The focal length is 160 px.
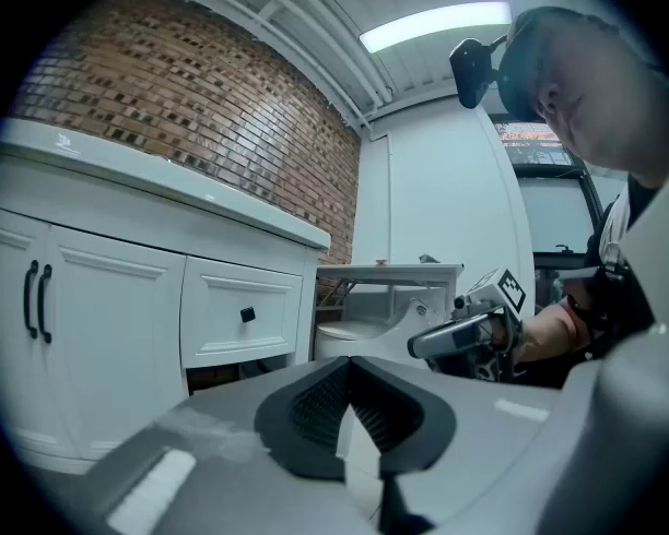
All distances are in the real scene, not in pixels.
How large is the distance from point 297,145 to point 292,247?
100.5 centimetres

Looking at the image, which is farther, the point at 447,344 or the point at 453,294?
the point at 453,294

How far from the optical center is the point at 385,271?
65.4 centimetres

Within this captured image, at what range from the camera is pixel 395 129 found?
1477 millimetres

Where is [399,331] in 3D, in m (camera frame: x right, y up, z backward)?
(0.290, -0.287, -0.678)

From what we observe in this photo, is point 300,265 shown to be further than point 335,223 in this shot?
No

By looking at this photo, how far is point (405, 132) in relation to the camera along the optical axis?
140.0 cm

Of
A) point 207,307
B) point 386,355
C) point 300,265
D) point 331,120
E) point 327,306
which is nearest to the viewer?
point 207,307

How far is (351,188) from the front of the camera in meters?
1.540

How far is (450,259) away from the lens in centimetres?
104.6

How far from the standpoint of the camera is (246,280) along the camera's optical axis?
35.6cm

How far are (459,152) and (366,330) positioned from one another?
1.658 metres

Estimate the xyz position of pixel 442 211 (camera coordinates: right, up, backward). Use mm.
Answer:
(846, 450, -1122)

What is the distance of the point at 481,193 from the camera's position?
37.09 inches

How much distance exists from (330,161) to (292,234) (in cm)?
120.6

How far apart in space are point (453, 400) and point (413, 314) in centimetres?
74.1

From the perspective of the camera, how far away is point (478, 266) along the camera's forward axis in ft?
3.028

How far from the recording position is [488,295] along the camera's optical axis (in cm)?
17.8

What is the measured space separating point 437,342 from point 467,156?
169.0 cm

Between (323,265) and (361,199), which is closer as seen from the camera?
(323,265)

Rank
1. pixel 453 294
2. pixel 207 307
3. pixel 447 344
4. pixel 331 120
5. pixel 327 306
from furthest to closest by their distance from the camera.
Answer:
1. pixel 331 120
2. pixel 327 306
3. pixel 453 294
4. pixel 207 307
5. pixel 447 344

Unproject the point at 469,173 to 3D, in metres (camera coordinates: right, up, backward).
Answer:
(1.094, 0.783, -1.003)

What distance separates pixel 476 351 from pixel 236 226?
0.494 m
